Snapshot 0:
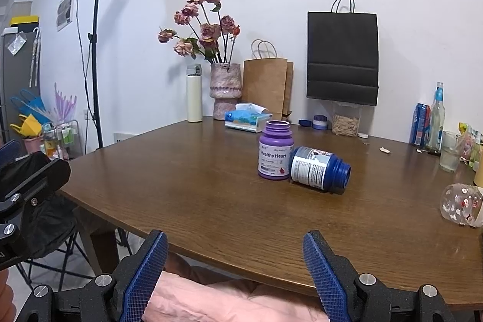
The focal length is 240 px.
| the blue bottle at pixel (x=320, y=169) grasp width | 64 millimetres |
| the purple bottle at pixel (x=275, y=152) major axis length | 108 millimetres |
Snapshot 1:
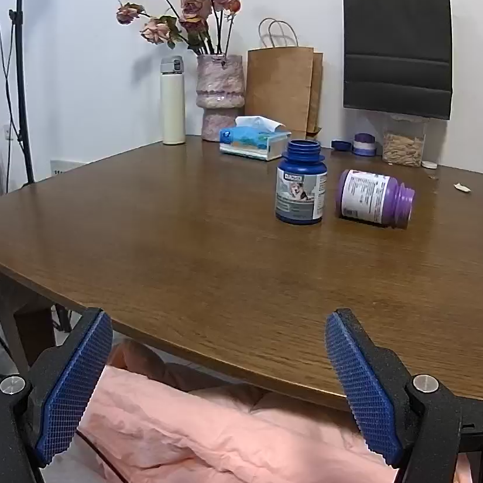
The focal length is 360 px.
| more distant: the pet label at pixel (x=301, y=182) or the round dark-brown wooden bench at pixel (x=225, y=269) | the pet label |
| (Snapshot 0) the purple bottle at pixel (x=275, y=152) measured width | 60 millimetres |
